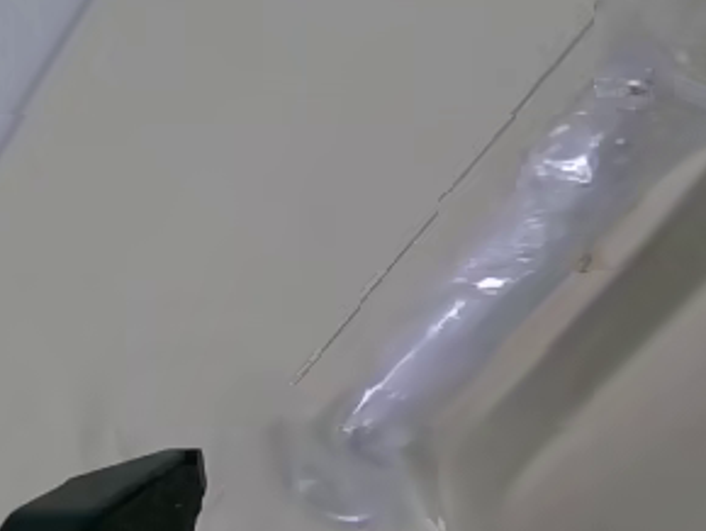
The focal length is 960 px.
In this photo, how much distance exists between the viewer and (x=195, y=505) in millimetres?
99

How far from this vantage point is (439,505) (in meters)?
0.16

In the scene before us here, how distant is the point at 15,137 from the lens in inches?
20.13

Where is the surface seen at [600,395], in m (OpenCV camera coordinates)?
(0.038, 0.020, 0.147)

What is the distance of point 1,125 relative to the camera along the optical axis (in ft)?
1.71

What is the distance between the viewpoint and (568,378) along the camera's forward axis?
0.15 meters

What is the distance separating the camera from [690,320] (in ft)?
0.45

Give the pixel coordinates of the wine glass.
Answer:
(488, 278)

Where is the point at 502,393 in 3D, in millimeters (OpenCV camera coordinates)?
(25, 21, 160)

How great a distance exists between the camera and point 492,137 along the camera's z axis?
0.18 meters

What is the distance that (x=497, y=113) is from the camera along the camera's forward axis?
7.37 inches
